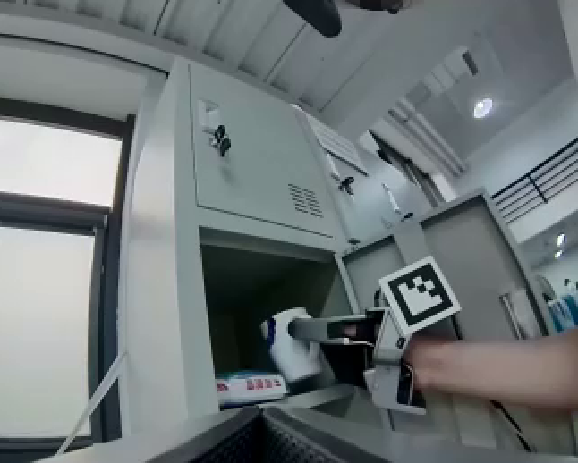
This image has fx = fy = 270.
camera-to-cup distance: 344 millimetres
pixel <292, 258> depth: 471 millimetres
